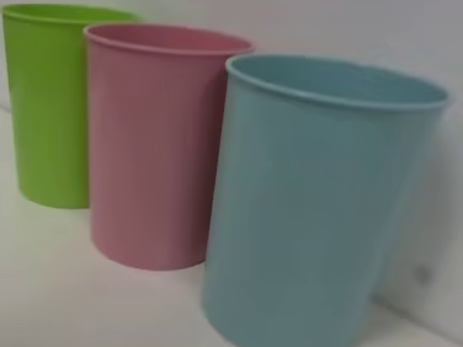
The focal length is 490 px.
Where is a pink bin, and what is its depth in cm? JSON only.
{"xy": [155, 112], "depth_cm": 42.7}
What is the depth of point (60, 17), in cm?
63.1
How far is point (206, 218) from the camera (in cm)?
50.2
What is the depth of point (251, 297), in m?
0.40
